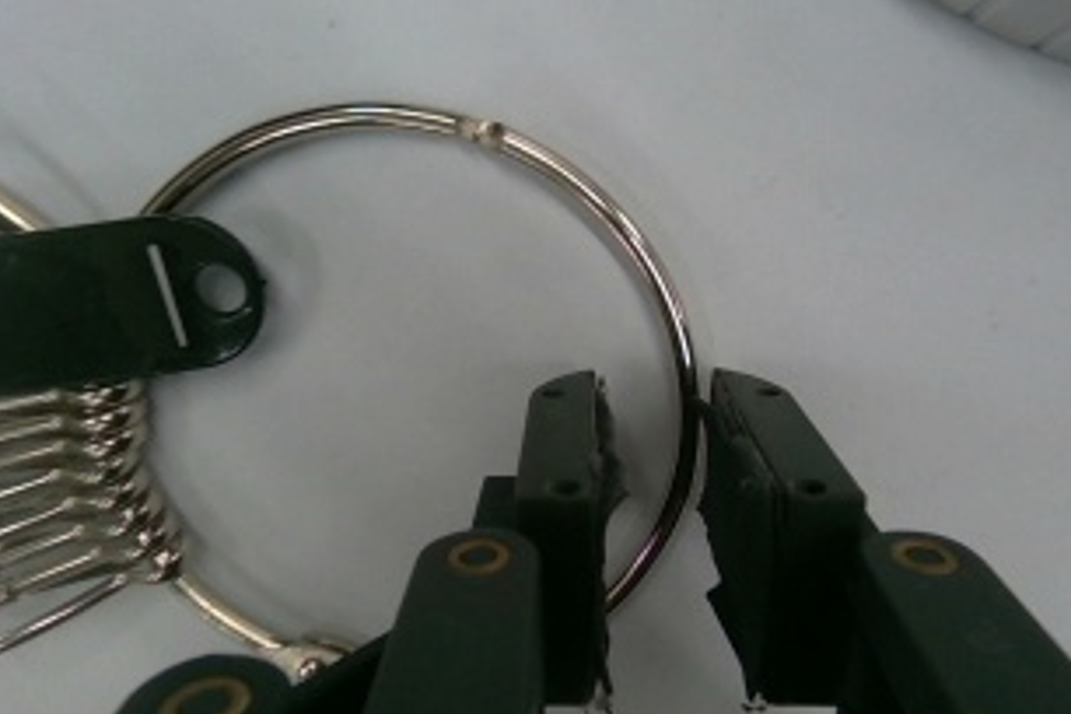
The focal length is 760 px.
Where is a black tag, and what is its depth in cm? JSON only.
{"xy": [75, 299], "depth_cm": 10.2}
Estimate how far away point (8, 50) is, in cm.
10.9
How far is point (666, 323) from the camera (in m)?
0.109
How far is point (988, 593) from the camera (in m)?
0.062
